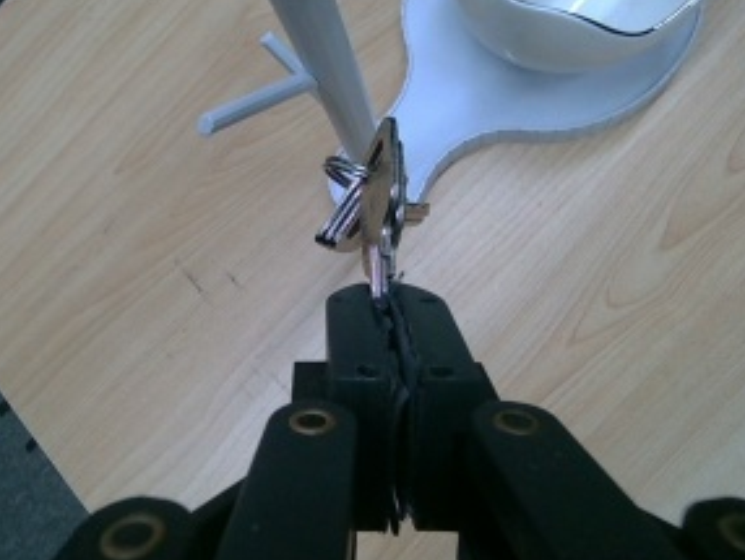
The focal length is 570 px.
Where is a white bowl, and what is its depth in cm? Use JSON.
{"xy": [558, 29], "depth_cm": 25.6}
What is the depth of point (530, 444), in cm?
6.9
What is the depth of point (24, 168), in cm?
40.4
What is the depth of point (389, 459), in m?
0.082
